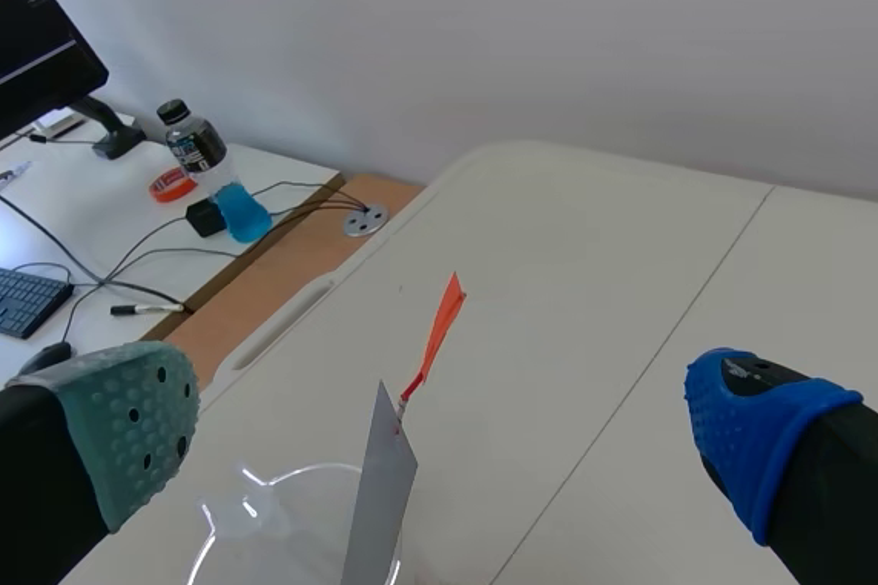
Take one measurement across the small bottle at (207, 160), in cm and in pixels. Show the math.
Actual size ~ 23.1 cm
Endpoints: (167, 103), (260, 236)
Size in the image = sqrt((260 - 167)**2 + (236 - 103)**2) = 162 px
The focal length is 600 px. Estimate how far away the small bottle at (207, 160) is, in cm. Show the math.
Distance from the camera = focal length * actual size / size in the image = 600 * 23.1 / 162 = 85.6 cm
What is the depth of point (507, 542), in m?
0.312
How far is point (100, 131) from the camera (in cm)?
150.5
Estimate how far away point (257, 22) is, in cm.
92.0
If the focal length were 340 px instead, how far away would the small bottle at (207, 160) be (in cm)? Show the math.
Distance from the camera = focal length * actual size / size in the image = 340 * 23.1 / 162 = 48.5 cm
